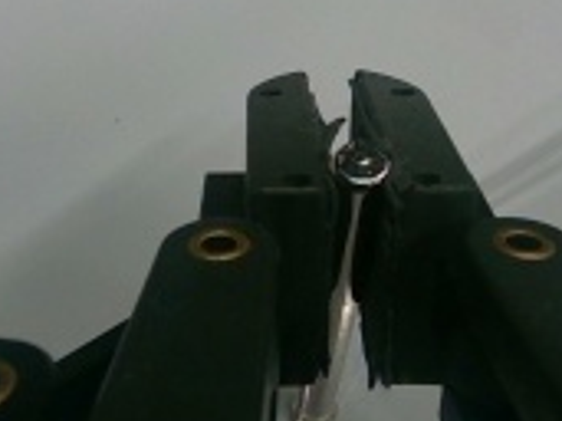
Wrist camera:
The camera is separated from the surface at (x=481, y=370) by 3 inches.
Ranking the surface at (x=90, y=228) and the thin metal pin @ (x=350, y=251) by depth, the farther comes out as the surface at (x=90, y=228).
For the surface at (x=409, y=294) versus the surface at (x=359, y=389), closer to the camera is the surface at (x=409, y=294).
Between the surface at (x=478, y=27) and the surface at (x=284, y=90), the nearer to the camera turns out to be the surface at (x=284, y=90).
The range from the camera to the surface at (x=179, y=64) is 6 inches.
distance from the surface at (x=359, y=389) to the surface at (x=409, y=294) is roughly 2 inches
